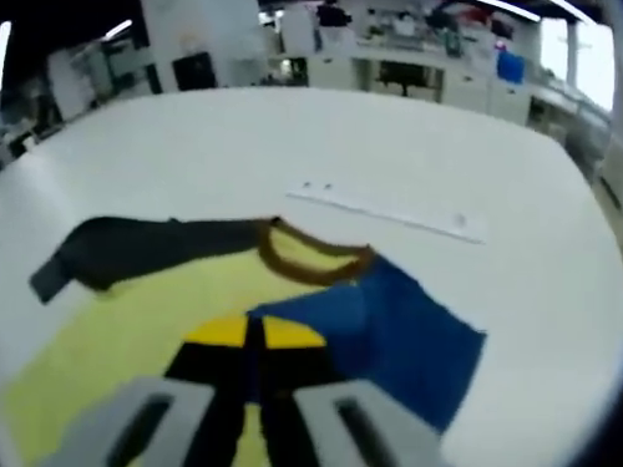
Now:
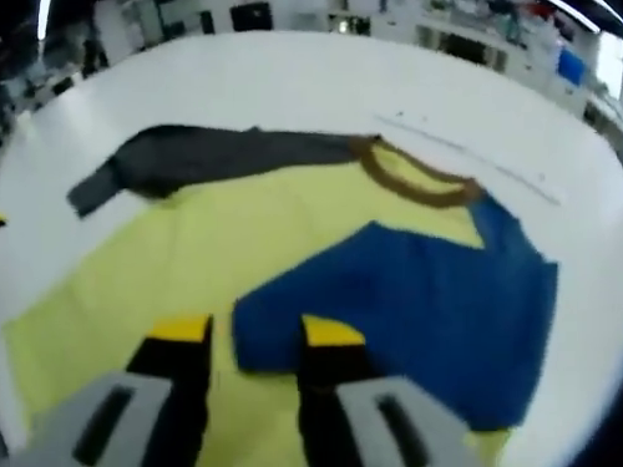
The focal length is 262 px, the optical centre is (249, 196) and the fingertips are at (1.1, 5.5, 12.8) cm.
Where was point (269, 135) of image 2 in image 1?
[185, 226]
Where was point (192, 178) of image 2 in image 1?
[125, 273]
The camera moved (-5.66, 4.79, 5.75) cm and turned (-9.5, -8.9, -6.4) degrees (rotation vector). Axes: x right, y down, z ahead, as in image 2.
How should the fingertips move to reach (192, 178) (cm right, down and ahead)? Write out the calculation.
Match in image 1: (125, 273)
Lens distortion: too large to triangulate
Depth ≈ 26.1 cm
Right of the camera = (x - centre x) × depth / focal length = (192 - 249) × 26.1 / 262 = -5.7 cm
Down from the camera = (y - centre y) × depth / focal length = (178 - 196) × 26.1 / 262 = -1.8 cm
Offset = (right, down, depth) - fingertips = (-5.7, -1.8, 26.1) - (1.1, 5.5, 12.8) = (-6.8, -7.3, 13.3) cm
Is that point where the fingertips would close? no
